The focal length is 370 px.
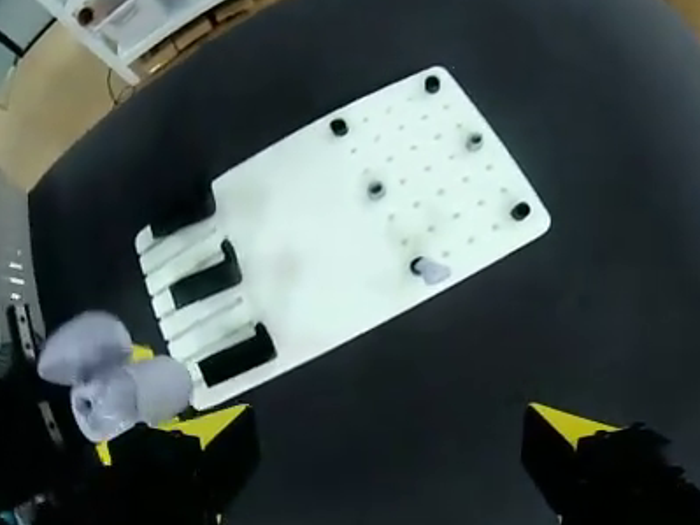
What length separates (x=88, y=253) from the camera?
12.18 inches

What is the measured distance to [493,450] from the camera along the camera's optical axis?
21.6 centimetres

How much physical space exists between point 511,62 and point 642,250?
19.2 cm

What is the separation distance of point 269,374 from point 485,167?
0.21 m

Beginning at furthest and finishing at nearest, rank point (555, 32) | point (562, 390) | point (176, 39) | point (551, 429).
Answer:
point (176, 39)
point (555, 32)
point (562, 390)
point (551, 429)

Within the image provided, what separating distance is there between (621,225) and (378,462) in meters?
0.25

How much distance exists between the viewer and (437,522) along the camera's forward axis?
0.698 feet

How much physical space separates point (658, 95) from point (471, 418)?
0.34m

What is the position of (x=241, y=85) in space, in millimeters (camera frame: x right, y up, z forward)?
(-105, 164, 307)

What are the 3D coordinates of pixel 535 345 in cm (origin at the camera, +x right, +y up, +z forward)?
(12.4, -5.5, 22.4)

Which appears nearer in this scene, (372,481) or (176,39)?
(372,481)

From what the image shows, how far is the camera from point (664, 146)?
0.23 m

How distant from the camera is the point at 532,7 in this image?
273 mm

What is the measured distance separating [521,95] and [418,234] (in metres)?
0.15

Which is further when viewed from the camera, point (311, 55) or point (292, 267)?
point (311, 55)

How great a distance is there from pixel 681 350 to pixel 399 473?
241mm

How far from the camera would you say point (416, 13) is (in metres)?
0.29

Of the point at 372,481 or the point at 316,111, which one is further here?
the point at 316,111

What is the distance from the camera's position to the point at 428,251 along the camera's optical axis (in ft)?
0.79

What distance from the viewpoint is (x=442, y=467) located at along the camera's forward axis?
22.0cm

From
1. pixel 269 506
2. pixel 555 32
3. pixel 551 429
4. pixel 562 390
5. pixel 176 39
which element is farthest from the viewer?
pixel 176 39

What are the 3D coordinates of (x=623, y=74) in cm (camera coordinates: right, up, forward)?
(24.8, 18.5, 24.5)

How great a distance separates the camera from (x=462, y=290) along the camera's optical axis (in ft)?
0.78
